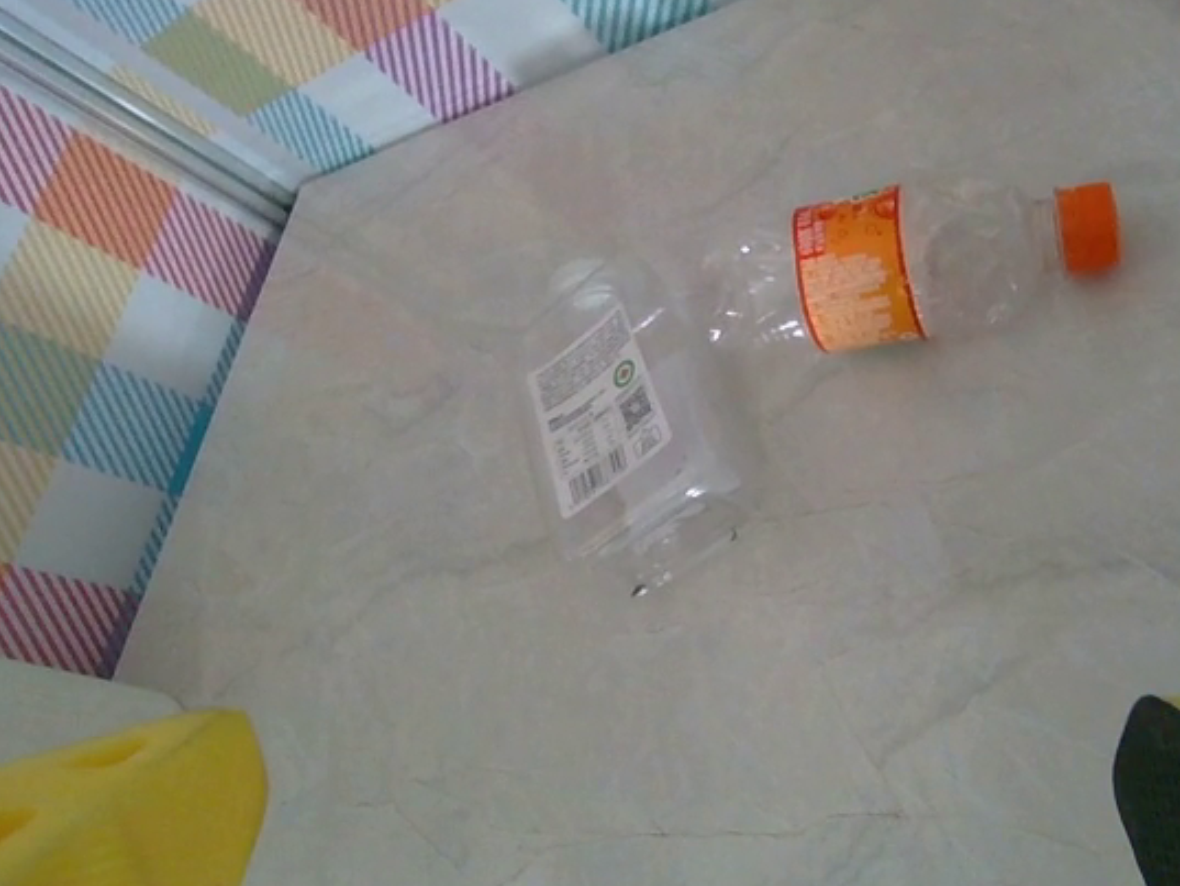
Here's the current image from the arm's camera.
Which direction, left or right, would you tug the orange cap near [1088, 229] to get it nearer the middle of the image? left
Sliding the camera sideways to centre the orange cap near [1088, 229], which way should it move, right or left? right
